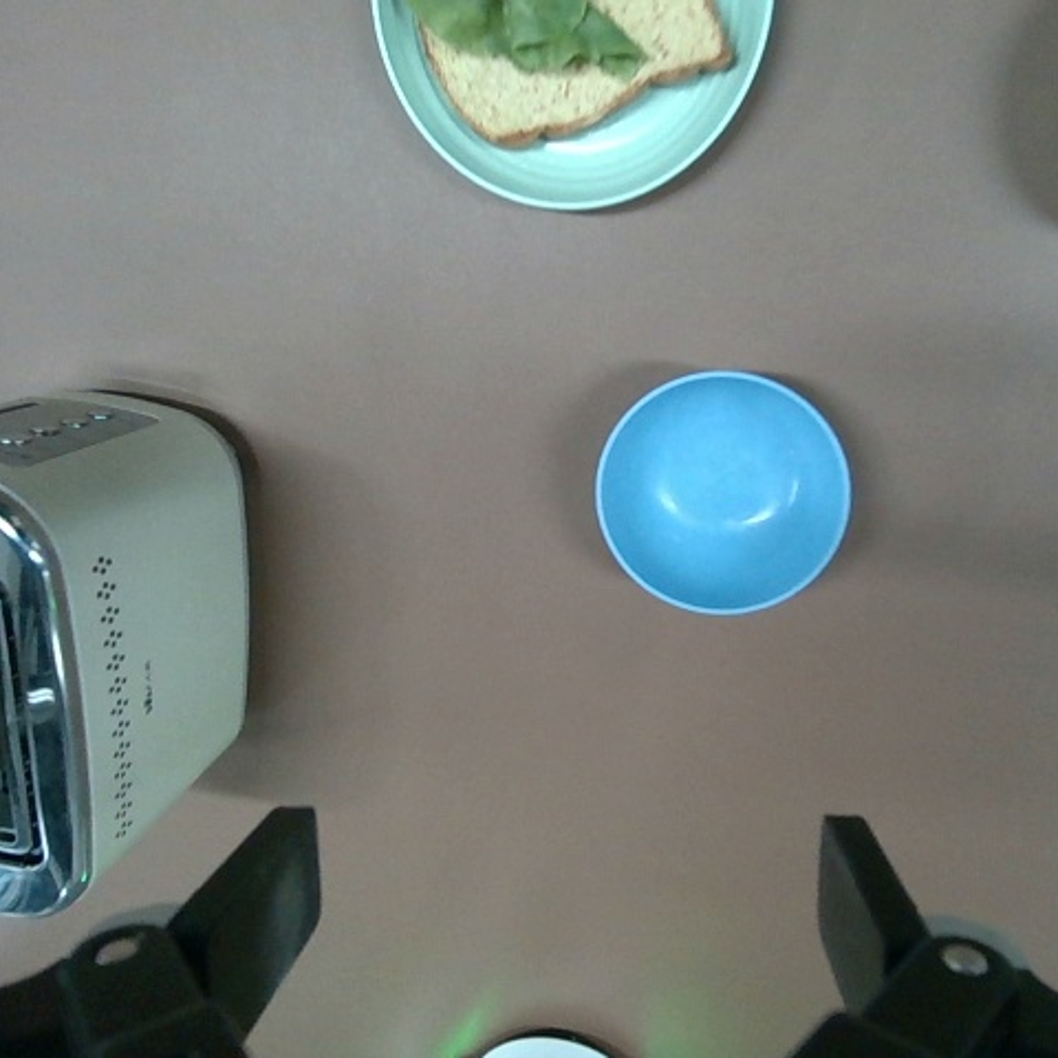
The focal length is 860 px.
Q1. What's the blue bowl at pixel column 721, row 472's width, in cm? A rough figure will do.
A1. 14cm

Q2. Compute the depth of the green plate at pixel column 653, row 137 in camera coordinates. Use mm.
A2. 443mm

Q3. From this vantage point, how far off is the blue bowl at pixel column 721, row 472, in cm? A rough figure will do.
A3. 50cm

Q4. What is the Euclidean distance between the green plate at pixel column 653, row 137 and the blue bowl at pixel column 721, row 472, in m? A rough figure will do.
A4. 0.18m

